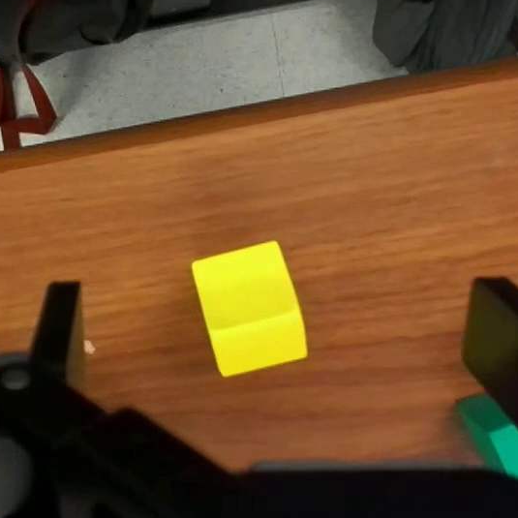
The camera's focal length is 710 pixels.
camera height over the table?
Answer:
The camera is at 26.4 centimeters.
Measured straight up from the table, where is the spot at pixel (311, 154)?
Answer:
Its height is 0.0 centimeters.
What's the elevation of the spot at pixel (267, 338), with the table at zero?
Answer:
It's 4.7 centimeters up.
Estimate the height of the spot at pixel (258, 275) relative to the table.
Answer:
Its height is 4.5 centimeters.
